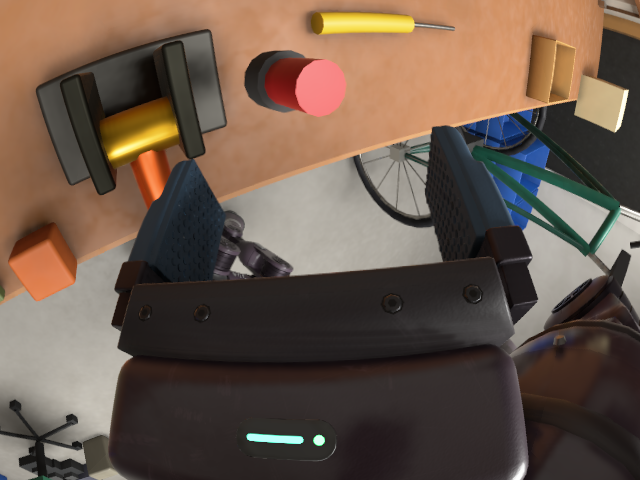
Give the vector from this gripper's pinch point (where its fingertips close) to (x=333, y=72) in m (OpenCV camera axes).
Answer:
(0.011, -0.084, 0.060)

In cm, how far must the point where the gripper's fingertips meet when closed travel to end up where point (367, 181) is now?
153.3

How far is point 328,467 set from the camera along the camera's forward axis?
0.045 m

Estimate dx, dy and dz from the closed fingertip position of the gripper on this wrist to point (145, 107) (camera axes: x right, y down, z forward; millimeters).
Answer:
(-146, -85, 92)

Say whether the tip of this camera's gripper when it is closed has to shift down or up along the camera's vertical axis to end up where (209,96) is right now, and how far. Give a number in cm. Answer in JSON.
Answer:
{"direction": "up", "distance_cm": 13.1}

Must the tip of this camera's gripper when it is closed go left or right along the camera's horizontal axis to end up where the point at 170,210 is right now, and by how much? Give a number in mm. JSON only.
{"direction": "left", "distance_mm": 51}

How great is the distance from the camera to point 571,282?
2.303 metres

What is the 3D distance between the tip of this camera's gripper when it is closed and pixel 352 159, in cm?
158.3

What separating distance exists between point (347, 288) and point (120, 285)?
71 millimetres

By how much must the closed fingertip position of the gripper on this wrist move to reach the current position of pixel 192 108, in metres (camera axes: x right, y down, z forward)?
(-0.098, -0.076, 0.089)

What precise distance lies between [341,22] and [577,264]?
9.982 feet

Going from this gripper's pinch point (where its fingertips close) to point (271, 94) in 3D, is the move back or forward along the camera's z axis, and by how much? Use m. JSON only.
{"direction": "forward", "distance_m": 0.087}

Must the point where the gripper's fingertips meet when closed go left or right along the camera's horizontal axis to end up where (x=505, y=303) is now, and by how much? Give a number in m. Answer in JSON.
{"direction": "right", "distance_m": 0.042}

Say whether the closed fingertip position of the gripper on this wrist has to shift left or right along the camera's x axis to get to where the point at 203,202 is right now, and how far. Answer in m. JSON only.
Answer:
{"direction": "left", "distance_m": 0.047}

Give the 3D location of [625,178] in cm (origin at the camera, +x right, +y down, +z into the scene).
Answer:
(234.1, -47.1, 154.4)

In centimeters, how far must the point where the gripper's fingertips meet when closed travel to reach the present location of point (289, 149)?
32.5

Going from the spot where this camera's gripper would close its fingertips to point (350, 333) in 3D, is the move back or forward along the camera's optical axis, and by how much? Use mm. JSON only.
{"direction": "back", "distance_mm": 68}

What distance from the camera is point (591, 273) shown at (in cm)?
207.9

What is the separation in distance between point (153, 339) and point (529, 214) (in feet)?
4.212

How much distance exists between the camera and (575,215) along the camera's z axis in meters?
2.087
